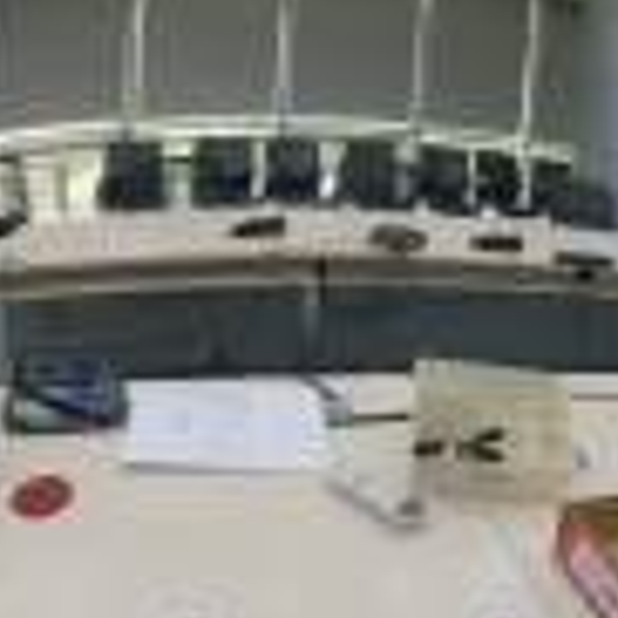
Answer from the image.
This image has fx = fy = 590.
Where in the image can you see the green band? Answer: green band not found
